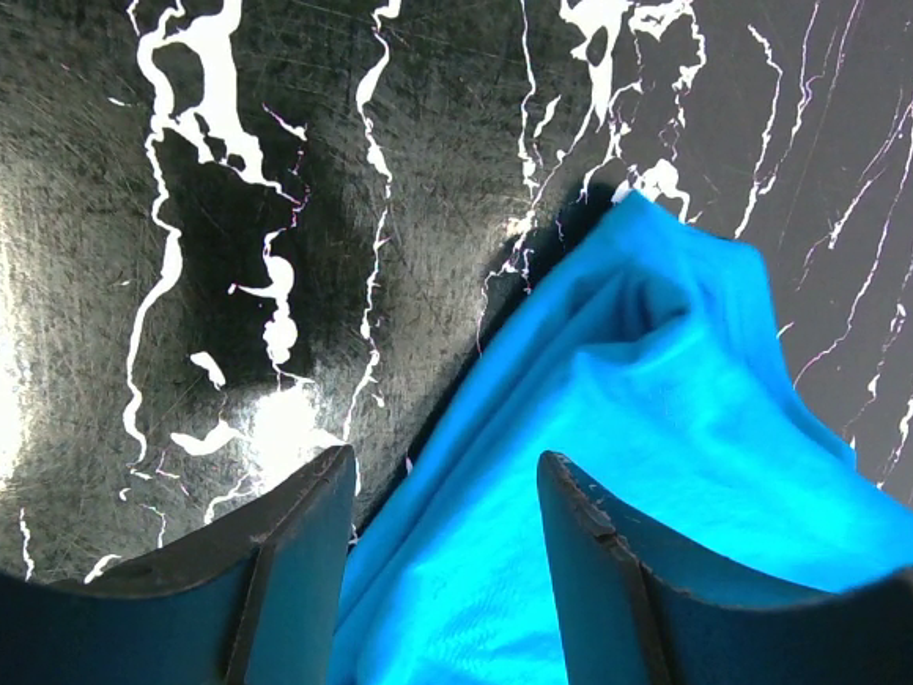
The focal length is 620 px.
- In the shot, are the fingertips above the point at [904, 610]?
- Yes.
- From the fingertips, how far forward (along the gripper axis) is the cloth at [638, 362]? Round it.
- Estimated 0.05 meters.
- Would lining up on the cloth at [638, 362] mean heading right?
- yes
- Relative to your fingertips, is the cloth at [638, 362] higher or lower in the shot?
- The cloth at [638, 362] is higher in the shot.
